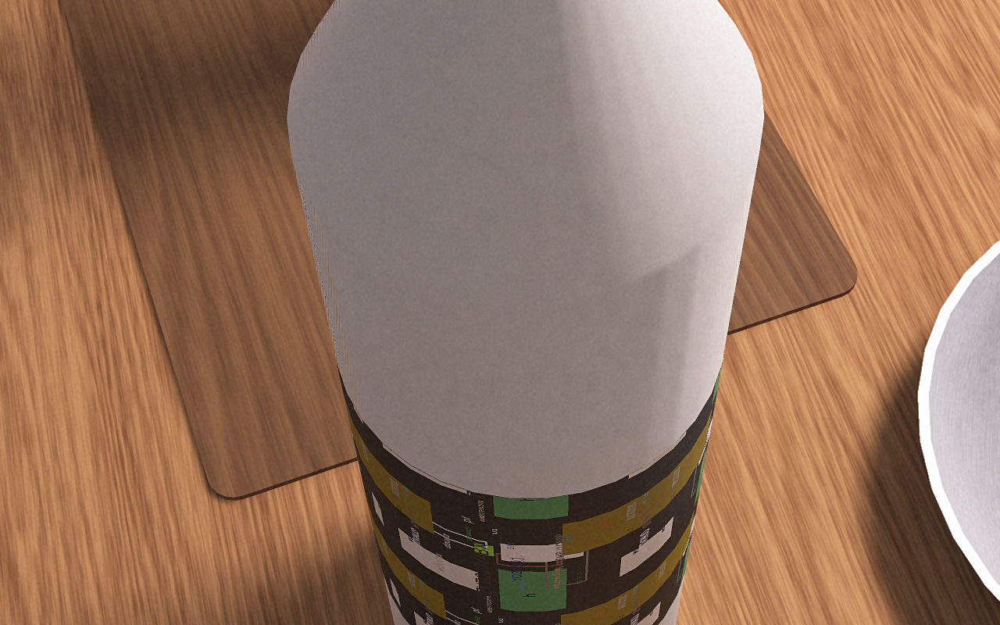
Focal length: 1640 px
Q: what depth is the point at [966, 258] at
A: About 56 cm
Q: How far does the camera sit from the point at [622, 586]?
A: About 40 cm
Q: Does the point at [292, 285] fall at a range of less than 100 cm from the camera? (yes/no)
A: Yes
Q: farther from camera: the point at [281, 568] or the point at [637, 33]?
A: The point at [281, 568]
Q: At what distance from the camera does the point at [755, 100] appear?
A: About 30 cm
Q: Camera-to-point at [537, 198] range?
A: About 27 cm
Q: Roughly how far is the point at [966, 258] from the point at [537, 198] in the actual scene?
A: About 33 cm
